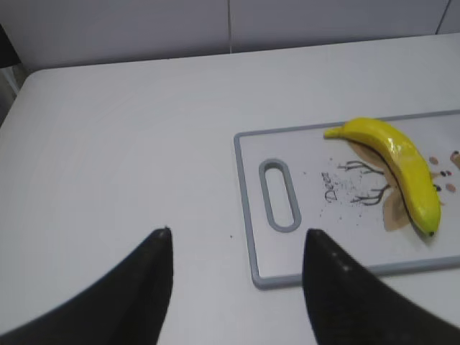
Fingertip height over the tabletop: 10.5 in.
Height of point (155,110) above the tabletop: 0.0 in.
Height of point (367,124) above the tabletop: 1.3 in.
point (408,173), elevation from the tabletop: 1.3 in.
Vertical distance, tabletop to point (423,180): 1.4 in.
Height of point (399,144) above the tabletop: 1.4 in.
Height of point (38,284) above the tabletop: 0.0 in.
